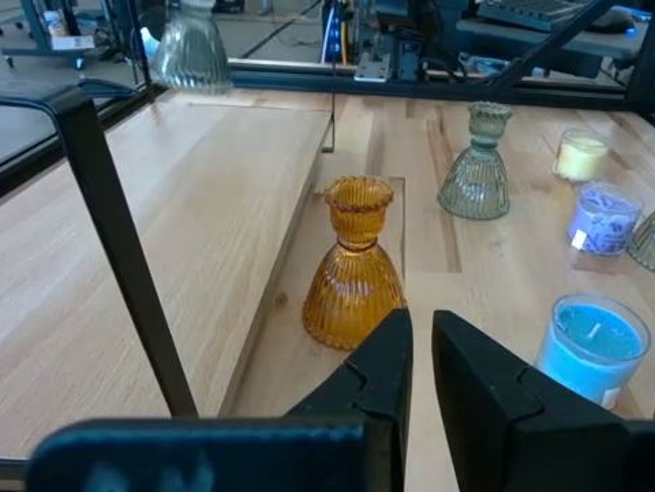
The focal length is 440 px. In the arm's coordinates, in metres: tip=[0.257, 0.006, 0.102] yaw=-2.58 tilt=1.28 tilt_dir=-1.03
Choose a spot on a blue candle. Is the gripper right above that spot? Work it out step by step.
Blue candle: at (595, 340)
Going straight down, the gripper lands at: (403, 469)
Offset right in the picture: about 0.104 m
Offset up in the picture: about 0.079 m
Picture right, in the arm's axes = (cos(yaw), sin(yaw)) = (cos(-2.58), sin(-2.58)) = (-0.846, -0.533)
Picture up, in the arm's axes = (-sin(yaw), cos(yaw)) = (0.533, -0.846)
Move = offset right * picture right + offset up * picture up = 0.104 * (-0.846, -0.533) + 0.079 * (0.533, -0.846) = (-0.046, -0.122) m
Target = tip + move = (0.257, 0.006) + (-0.046, -0.122) = (0.211, -0.116) m
Length of the move = sqrt((-0.046)^2 + (-0.122)^2) = 0.130 m
Lined up (within 0.02 m)? 0.130 >= 0.02, so no
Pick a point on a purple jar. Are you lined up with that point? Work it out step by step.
Purple jar: at (607, 207)
Going straight down, the gripper lands at: (403, 469)
Offset right in the picture: about 0.176 m
Offset up in the picture: about 0.229 m
Picture right, in the arm's axes = (cos(yaw), sin(yaw)) = (cos(-2.58), sin(-2.58)) = (-0.846, -0.533)
Picture up, in the arm's axes = (-sin(yaw), cos(yaw)) = (0.533, -0.846)
Move = offset right * picture right + offset up * picture up = 0.176 * (-0.846, -0.533) + 0.229 * (0.533, -0.846) = (-0.027, -0.288) m
Target = tip + move = (0.257, 0.006) + (-0.027, -0.288) = (0.230, -0.282) m
Length of the move = sqrt((-0.027)^2 + (-0.288)^2) = 0.289 m
Lined up (within 0.02 m)? 0.289 >= 0.02, so no
